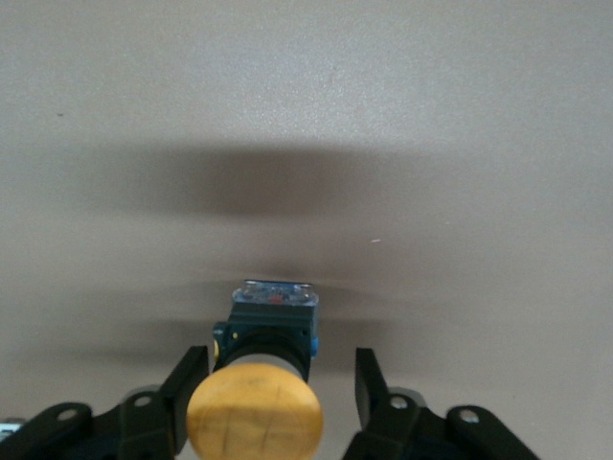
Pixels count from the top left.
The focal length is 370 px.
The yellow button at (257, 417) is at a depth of 3.9in.
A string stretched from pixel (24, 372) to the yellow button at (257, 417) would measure 6.0in.
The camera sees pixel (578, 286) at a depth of 6.9in.
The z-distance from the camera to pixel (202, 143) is 6.2in.
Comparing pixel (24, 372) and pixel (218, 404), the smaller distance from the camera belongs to pixel (218, 404).
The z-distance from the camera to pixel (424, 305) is 7.0in.
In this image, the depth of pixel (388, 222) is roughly 6.6in.
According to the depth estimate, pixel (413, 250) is 6.7in from the camera.
